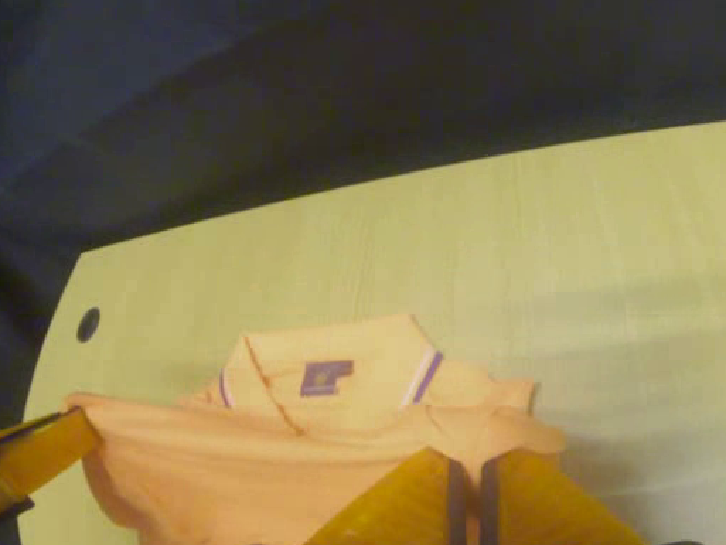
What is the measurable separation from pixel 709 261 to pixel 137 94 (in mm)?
552

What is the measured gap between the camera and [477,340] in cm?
30.7

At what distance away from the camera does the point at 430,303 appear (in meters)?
0.346

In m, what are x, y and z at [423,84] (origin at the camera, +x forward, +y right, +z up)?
(0.359, 0.046, 0.183)

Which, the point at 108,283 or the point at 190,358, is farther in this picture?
the point at 108,283

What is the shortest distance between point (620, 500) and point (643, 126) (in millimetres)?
362

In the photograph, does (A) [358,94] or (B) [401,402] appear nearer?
(B) [401,402]

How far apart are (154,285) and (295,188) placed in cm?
23.0

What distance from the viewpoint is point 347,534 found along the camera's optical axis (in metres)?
0.091

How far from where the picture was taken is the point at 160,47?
0.357 m

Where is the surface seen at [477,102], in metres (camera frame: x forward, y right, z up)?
(0.366, 0.096, 0.170)

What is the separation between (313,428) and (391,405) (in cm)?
6.5

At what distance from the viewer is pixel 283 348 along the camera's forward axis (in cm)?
37.4

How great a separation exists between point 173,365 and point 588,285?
392mm

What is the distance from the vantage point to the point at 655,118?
334 mm

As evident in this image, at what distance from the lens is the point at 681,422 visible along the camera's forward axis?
204 mm

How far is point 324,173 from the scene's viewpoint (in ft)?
1.556

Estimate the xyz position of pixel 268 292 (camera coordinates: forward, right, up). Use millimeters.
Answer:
(436, -93, -22)

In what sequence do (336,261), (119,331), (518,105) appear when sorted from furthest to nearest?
(119,331), (336,261), (518,105)

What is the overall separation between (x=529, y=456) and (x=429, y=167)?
373 mm

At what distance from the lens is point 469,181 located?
41.1 cm

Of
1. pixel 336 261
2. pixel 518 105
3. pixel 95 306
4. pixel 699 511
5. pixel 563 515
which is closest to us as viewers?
pixel 563 515

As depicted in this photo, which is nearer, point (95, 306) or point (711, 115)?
point (711, 115)
